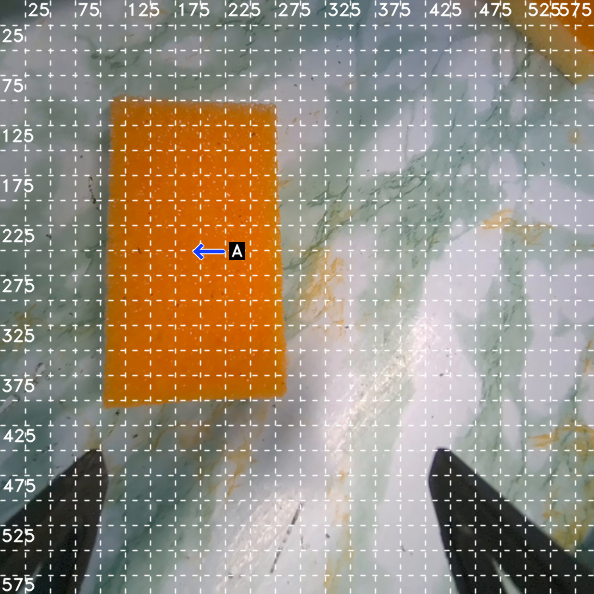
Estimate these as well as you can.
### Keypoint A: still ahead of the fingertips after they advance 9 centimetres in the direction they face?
No.

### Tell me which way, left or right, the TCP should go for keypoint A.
Left.

